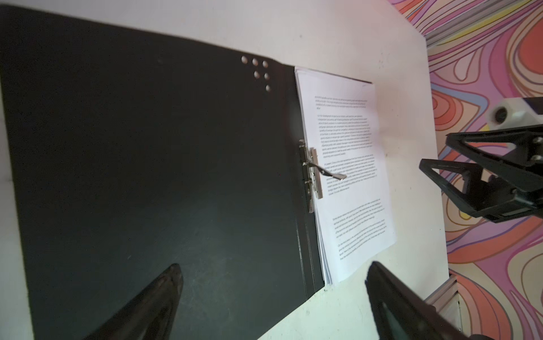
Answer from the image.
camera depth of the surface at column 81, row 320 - 5.5 in
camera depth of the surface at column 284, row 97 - 10.5 in
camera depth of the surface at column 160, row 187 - 6.9 in
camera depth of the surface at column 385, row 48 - 18.1 in
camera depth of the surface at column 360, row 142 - 14.2 in
